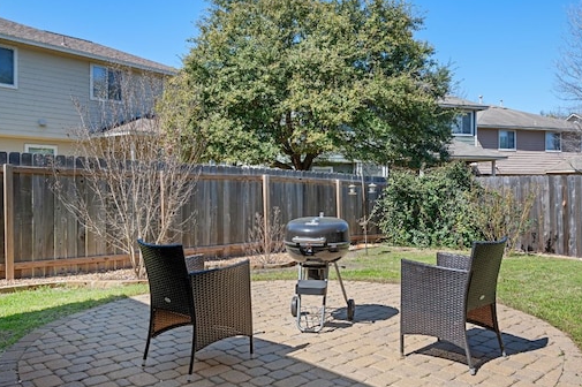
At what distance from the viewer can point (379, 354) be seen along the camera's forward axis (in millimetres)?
4000

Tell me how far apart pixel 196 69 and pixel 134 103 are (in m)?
3.52

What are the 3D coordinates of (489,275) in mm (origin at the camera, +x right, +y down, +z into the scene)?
(1642, 682, 3794)

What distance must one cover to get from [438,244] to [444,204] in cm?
98

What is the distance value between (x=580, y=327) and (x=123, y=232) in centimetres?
657

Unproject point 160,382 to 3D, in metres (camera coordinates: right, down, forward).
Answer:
(-0.95, 1.39, 3.50)

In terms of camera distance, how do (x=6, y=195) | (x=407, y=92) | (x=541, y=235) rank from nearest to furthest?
(x=6, y=195) < (x=541, y=235) < (x=407, y=92)

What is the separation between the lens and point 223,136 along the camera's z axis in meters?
14.5

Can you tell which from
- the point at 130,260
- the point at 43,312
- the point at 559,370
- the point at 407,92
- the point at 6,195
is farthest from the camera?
the point at 407,92

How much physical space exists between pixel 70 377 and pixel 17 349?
3.04ft

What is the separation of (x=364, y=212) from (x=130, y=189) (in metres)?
6.22

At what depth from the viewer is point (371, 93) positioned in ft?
45.4

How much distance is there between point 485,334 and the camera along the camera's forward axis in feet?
14.9

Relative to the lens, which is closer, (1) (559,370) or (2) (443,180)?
(1) (559,370)

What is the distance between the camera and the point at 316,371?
3.65 metres

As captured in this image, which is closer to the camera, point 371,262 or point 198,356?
point 198,356

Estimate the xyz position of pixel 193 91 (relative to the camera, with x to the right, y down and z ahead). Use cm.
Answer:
(-303, -318, 1484)

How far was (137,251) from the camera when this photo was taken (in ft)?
26.1

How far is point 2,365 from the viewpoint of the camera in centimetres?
383

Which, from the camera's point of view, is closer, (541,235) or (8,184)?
(8,184)

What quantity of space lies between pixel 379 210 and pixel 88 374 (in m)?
9.48

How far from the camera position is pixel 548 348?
4055 mm

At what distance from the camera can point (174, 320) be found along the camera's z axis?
390 centimetres
